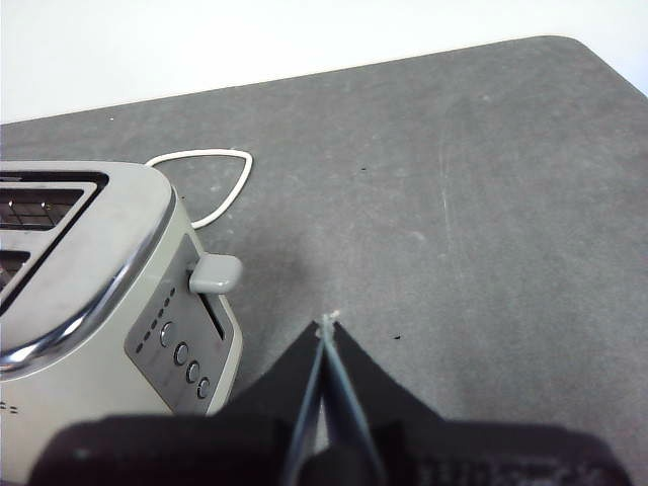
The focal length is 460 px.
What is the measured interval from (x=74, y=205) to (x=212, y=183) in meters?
0.315

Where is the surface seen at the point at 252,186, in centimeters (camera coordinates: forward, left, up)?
(55.6, 9.7, 6.7)

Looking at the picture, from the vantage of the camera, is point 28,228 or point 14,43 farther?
point 14,43

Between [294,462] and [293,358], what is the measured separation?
2.6 cm

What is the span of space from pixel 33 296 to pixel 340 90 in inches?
22.30

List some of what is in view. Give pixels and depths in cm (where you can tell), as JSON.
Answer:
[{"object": "white cord", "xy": [245, 170]}, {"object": "button", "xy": [181, 353], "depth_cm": 27.6}]

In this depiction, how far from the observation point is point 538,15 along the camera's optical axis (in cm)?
71.4

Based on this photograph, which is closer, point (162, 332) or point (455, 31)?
point (162, 332)

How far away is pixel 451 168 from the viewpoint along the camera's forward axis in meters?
0.528

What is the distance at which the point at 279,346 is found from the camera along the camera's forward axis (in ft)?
1.282

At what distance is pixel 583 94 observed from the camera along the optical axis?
0.598 metres

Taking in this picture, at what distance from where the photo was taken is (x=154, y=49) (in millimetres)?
708

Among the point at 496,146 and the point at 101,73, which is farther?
the point at 101,73

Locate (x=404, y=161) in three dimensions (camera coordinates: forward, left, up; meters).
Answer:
(0.551, -0.087, 0.097)

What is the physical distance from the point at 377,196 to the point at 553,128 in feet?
0.781

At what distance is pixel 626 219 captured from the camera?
43.9 centimetres

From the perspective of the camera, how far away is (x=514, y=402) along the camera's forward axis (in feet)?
1.087

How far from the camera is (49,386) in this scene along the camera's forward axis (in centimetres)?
20.8
